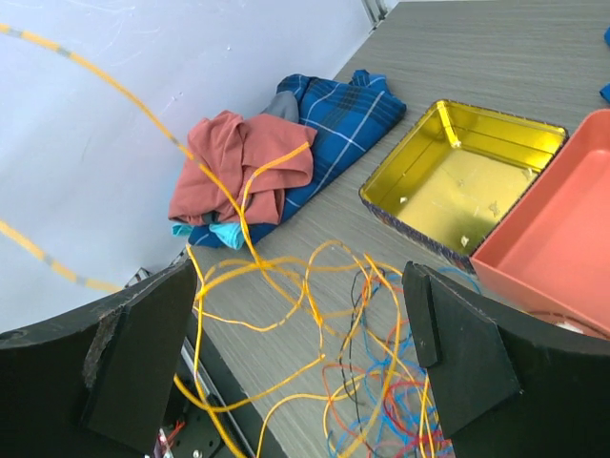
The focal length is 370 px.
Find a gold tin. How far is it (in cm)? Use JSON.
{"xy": [450, 181], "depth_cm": 46.8}
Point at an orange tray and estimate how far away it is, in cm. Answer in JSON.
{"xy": [543, 260], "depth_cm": 36.8}
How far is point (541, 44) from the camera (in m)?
0.50
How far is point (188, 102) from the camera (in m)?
0.66
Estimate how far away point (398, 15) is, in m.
0.72
